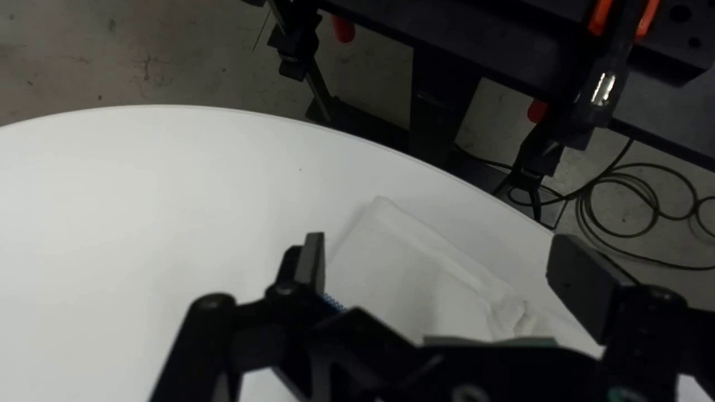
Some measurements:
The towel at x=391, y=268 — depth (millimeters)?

Around 252 millimeters.

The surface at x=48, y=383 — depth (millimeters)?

Around 263 millimeters.

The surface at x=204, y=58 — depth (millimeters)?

Around 1127 millimeters.

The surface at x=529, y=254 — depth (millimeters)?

Around 243 millimeters.

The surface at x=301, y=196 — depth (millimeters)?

Around 264 millimeters.

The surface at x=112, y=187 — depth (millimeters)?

Around 278 millimeters.

